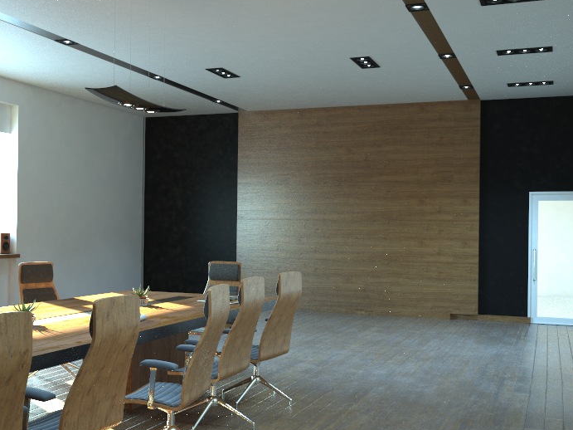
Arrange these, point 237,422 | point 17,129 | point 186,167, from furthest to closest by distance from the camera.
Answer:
point 186,167, point 17,129, point 237,422

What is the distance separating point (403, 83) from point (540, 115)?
264cm

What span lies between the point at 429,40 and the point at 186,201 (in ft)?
23.0

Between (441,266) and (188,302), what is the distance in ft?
22.5

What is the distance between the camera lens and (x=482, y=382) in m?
7.29

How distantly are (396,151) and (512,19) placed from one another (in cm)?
520

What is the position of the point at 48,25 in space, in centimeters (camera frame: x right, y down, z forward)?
(-265, -211, 813)

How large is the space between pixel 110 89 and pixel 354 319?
749 cm

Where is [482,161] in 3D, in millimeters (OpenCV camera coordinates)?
(3297, -900, 12511)

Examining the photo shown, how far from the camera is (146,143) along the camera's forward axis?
1476cm

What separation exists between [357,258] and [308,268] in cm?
94

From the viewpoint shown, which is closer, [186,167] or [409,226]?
[409,226]

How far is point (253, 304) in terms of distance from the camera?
5.40 m

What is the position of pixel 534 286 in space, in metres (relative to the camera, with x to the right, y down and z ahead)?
(4.07, 1.18, 12.18)

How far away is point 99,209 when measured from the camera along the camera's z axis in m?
13.3

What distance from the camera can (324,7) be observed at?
7.42m

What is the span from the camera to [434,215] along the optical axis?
12.7m

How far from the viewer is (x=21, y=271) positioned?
713 cm

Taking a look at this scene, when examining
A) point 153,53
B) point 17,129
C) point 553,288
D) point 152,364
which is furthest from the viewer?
point 553,288

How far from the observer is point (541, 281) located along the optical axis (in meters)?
12.2

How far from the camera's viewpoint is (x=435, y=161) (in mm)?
12674

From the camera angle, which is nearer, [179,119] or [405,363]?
[405,363]

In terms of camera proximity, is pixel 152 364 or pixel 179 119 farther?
pixel 179 119
